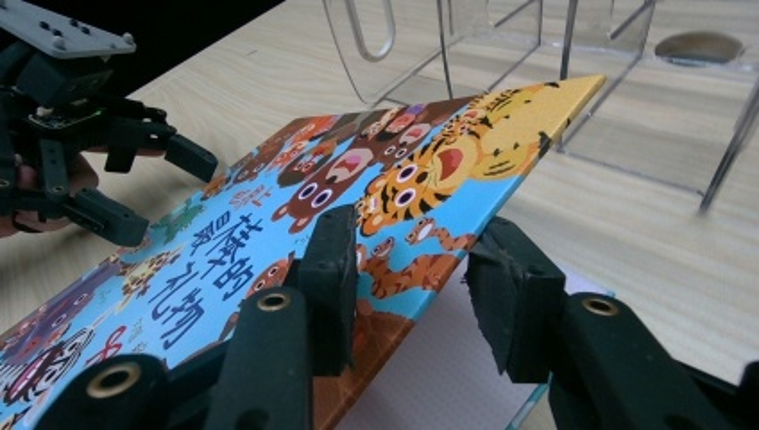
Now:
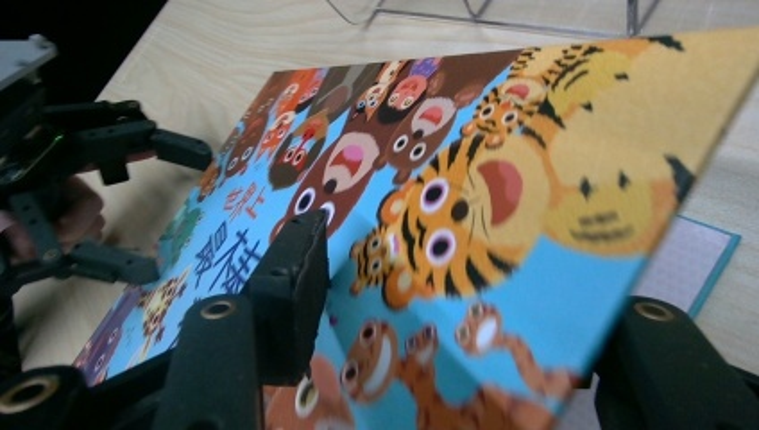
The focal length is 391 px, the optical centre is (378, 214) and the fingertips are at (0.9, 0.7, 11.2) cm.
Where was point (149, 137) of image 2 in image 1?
[168, 137]
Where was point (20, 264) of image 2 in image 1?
[27, 190]
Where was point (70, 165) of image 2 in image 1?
[93, 139]
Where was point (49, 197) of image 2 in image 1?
[69, 153]
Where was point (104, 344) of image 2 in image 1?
[68, 306]
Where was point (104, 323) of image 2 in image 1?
[68, 290]
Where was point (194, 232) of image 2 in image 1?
[193, 220]
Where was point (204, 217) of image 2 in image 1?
[207, 210]
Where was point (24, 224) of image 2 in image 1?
[45, 161]
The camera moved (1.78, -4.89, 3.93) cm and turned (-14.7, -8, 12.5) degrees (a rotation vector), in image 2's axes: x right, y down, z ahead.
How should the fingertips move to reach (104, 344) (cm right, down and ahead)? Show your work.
Same point in image 1: (68, 306)
Lens distortion: small
Corrected for the turn = (68, 306) rotated by (14.7, 8, -12.5) degrees = (172, 252)
Shift in y = 252 - 344 = -92 px
Pixels from centre = 252 - 214 = 38 px
Depth = (focal length * move down - pixels from centre * move ahead) / shift = (391 * (-4.89) - 38 * 3.93) / (-92) = (-1911.99 - 149.34) / (-92) = -2061.33 / (-92) = 22.4 cm
Right of the camera ~ -15.9 cm
Down from the camera ~ 7.6 cm
From the fingertips = (right, down, depth) - fingertips = (-15.9, 7.6, 22.4) - (0.9, 0.7, 11.2) = (-16.8, 6.9, 11.2) cm
Is that point where the fingertips would close? no
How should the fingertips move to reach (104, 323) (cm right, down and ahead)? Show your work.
Same point in image 1: (68, 290)
Lens distortion: small
Corrected for the turn = (68, 290) rotated by (14.7, 8, -12.5) degrees = (167, 239)
Shift in y = 239 - 323 = -84 px
Pixels from centre = 239 - 214 = 25 px
Depth = (focal length * move down - pixels from centre * move ahead) / shift = (391 * (-4.89) - 25 * 3.93) / (-84) = (-1911.99 - 98.25) / (-84) = -2010.24 / (-84) = 23.9 cm
Right of the camera ~ -17.0 cm
Down from the camera ~ 6.7 cm
From the fingertips = (right, down, depth) - fingertips = (-17.0, 6.7, 23.9) - (0.9, 0.7, 11.2) = (-17.9, 6.0, 12.7) cm
Is that point where the fingertips would close? no
